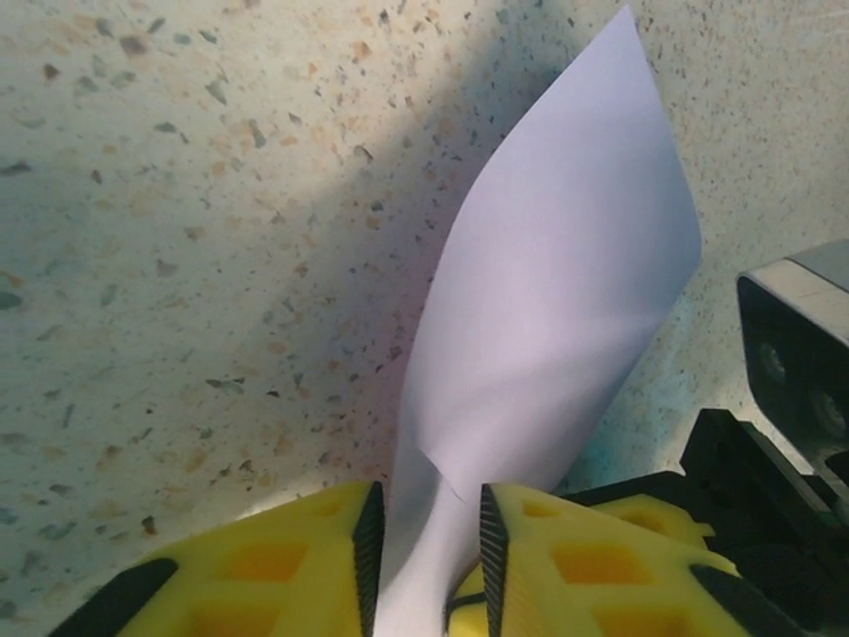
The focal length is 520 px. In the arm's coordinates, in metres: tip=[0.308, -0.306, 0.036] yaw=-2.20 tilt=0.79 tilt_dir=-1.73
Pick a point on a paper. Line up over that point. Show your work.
Paper: at (573, 248)
Going straight down, the gripper lands at: (354, 463)
Offset right in the picture: about 0.061 m
Offset up in the picture: about 0.046 m
Picture right, in the arm's axes = (cos(yaw), sin(yaw)) = (cos(-2.20), sin(-2.20)) = (-0.589, -0.808)
Picture up, in the arm's axes = (-sin(yaw), cos(yaw)) = (0.808, -0.589)
Move = offset right * picture right + offset up * picture up = 0.061 * (-0.589, -0.808) + 0.046 * (0.808, -0.589) = (0.001, -0.076) m
Target = tip + move = (0.308, -0.306) + (0.001, -0.076) = (0.309, -0.382) m
Distance to move = sqrt(0.001^2 + (-0.076)^2) = 0.076 m
Lined up before the move (within 0.02 m)? 0.076 >= 0.02, so no
